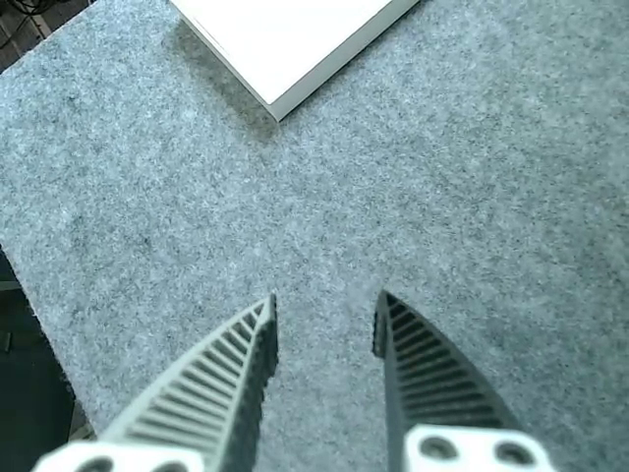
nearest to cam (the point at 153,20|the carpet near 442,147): carpet near 442,147
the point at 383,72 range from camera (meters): 0.252
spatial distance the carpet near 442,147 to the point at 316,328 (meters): 0.117
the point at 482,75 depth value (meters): 0.242
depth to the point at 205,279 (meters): 0.245
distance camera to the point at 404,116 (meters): 0.245
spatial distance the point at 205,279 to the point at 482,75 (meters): 0.188
